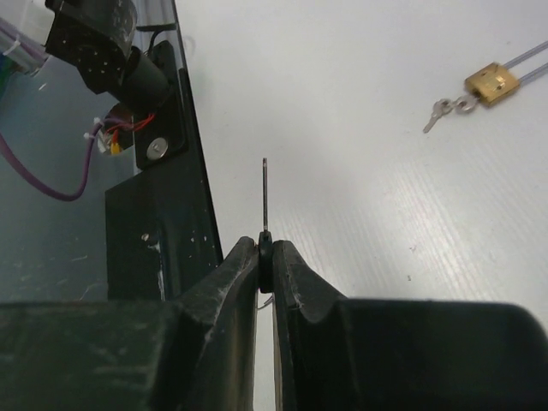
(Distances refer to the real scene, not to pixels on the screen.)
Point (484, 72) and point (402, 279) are 182 mm apart.
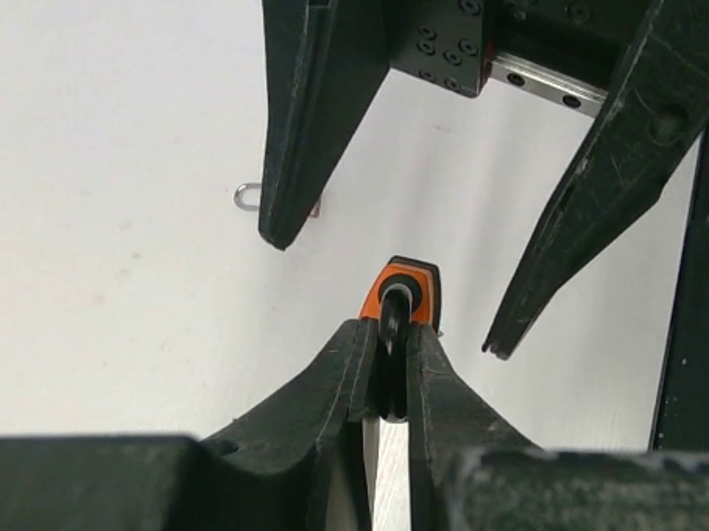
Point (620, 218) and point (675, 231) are 369 mm apart.
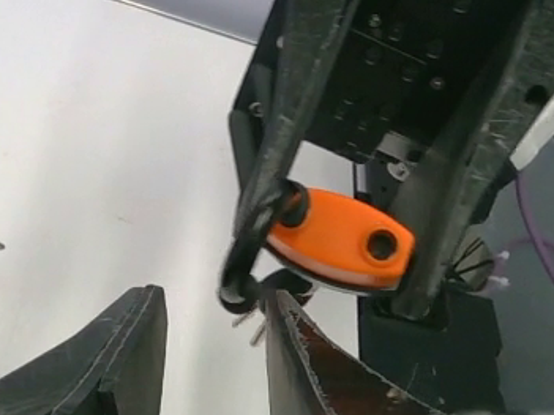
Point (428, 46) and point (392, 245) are 89 mm apart.
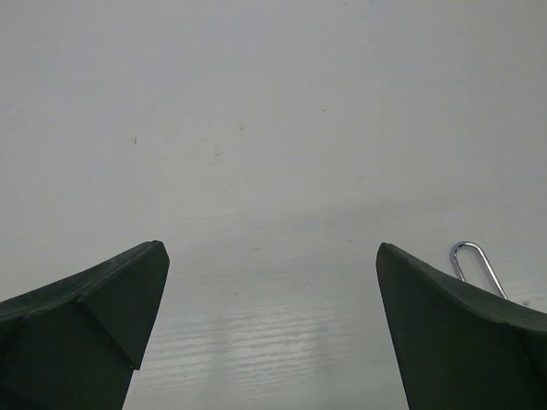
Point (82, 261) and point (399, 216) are 240 mm apart.
